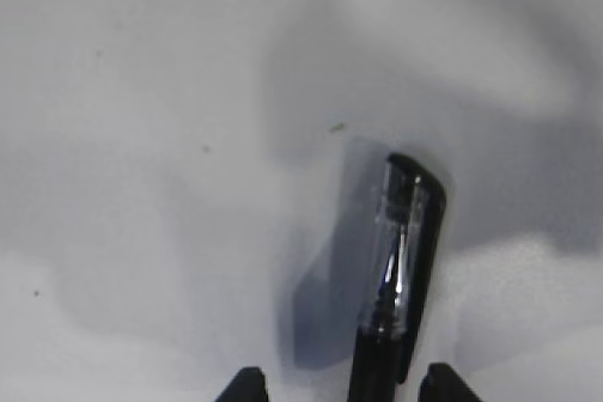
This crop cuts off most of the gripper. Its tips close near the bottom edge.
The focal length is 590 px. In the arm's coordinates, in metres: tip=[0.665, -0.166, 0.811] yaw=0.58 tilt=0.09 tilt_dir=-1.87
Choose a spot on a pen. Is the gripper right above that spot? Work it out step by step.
Pen: at (410, 205)
Going straight down, the gripper lands at: (342, 346)
Offset right in the picture ≈ 0.013 m
Offset up in the picture ≈ 0.036 m
Picture right, in the arm's axes = (cos(yaw), sin(yaw)) = (cos(0.58), sin(0.58)) = (0.836, 0.548)
Picture up, in the arm's axes = (-sin(yaw), cos(yaw)) = (-0.548, 0.836)
Move = offset right × picture right + offset up × picture up = 0.013 × (0.836, 0.548) + 0.036 × (-0.548, 0.836) = (-0.009, 0.037) m
New position = tip + move = (0.665, -0.166) + (-0.009, 0.037) = (0.656, -0.129) m
Length of the move = √((-0.009)² + 0.037²) = 0.038 m
Lined up (within 0.02 m)? 0.038 ≥ 0.02, so no
